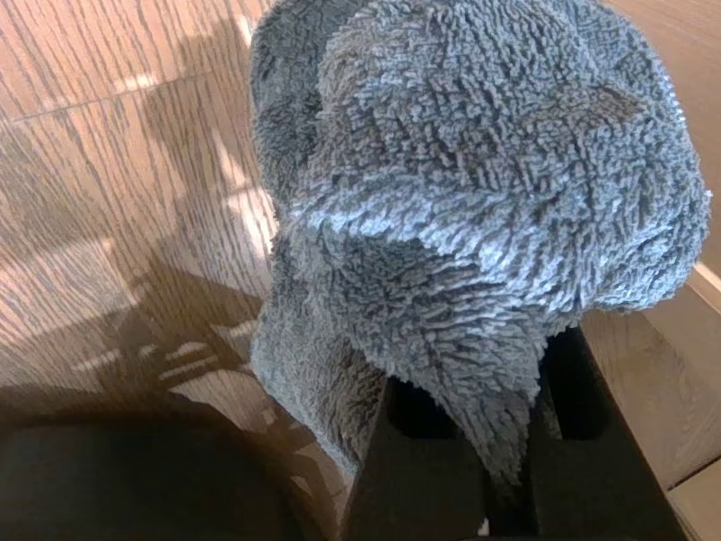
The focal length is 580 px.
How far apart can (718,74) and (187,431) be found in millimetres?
472

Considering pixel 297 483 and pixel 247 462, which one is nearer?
pixel 247 462

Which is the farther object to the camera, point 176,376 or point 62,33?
point 176,376

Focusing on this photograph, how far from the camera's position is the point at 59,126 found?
392 mm

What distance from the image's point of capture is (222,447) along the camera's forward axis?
1.688 feet

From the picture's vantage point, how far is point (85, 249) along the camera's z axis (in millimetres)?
447

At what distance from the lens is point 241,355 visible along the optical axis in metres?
0.546

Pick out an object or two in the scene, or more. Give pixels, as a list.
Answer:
- fluffy grey cloth (475, 161)

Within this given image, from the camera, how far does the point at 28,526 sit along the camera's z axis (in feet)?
1.152

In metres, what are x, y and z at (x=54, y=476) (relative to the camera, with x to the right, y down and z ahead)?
(-0.218, 0.147, 0.433)

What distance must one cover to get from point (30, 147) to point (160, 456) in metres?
0.247

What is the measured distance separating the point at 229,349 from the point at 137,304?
9.0cm

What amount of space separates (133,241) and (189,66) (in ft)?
0.459

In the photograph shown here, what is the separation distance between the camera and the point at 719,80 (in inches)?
10.92

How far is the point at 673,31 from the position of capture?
299 millimetres

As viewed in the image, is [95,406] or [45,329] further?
[95,406]

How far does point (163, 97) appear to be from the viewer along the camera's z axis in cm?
39.7

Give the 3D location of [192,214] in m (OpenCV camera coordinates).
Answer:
(-0.127, -0.043, 0.450)
